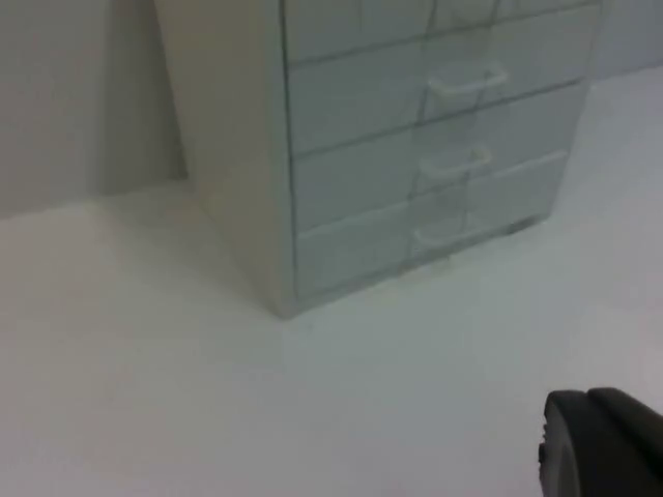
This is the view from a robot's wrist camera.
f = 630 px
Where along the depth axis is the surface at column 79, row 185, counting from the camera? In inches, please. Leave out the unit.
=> 28.9
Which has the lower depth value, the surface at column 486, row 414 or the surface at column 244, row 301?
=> surface at column 486, row 414
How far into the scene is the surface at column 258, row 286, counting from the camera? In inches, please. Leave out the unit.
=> 24.7
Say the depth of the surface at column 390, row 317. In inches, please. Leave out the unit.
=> 23.6
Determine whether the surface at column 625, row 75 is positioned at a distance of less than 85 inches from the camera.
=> Yes.
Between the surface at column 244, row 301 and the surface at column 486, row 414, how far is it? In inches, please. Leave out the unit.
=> 9.7
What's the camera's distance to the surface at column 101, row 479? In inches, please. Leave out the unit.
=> 18.2
